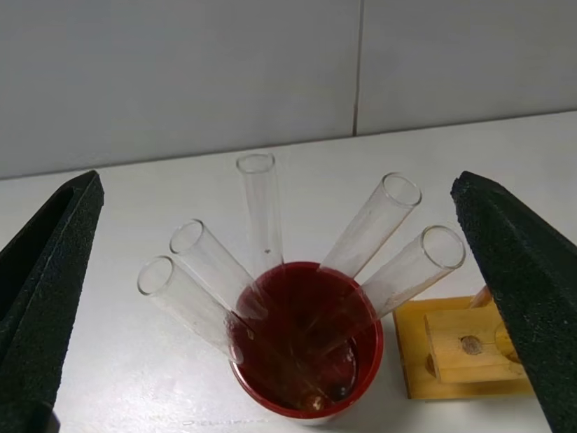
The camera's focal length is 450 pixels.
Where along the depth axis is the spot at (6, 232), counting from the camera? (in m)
roughly 0.404 meters
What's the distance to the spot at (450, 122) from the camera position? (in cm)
roughly 41.0 centimeters
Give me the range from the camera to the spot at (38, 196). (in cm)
roughly 42.0 centimeters
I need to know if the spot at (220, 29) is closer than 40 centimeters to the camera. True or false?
true
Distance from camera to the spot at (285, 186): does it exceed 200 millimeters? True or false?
true
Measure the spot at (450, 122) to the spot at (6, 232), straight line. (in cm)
roughly 42.1 centimeters
